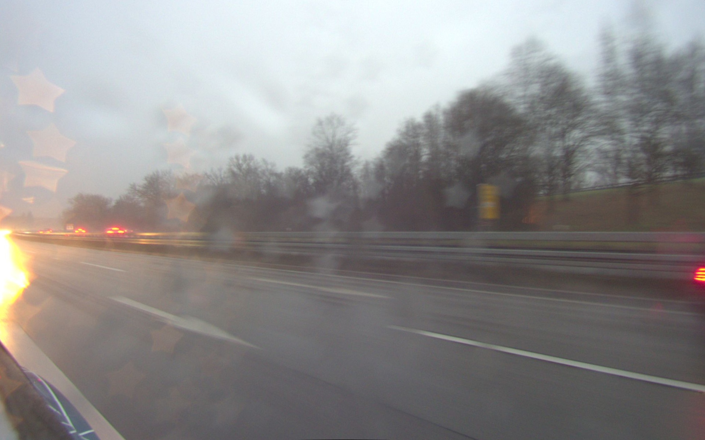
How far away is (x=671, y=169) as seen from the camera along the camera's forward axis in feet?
80.8

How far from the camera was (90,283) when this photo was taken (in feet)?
33.1

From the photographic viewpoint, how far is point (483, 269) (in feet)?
32.6

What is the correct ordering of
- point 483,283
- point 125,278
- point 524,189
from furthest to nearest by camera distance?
point 524,189, point 125,278, point 483,283

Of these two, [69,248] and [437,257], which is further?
[69,248]

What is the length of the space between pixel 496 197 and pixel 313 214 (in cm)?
2657

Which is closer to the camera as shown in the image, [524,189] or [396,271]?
[396,271]

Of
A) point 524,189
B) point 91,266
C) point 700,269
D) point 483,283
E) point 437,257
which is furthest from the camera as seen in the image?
point 524,189

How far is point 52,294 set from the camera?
8.42 metres

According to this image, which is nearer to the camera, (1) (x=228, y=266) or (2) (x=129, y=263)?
(1) (x=228, y=266)

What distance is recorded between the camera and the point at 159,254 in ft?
67.6

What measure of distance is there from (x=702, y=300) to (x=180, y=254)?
20.6m

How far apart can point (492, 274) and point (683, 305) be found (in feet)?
16.7

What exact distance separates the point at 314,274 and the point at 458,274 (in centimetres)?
432

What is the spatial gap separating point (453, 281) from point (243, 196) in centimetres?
6997

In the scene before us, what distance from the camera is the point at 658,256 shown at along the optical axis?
423 cm

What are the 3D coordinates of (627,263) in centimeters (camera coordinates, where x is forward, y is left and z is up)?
(434, -333, -51)

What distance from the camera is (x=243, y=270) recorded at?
12.0 metres

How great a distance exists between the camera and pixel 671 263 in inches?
163

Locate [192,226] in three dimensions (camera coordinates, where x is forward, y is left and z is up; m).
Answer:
(79.63, 33.59, -1.59)

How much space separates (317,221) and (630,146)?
32.2m

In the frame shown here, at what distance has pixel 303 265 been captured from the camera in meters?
13.0

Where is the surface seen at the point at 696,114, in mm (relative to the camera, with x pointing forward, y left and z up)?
(23957, -22818, 6628)
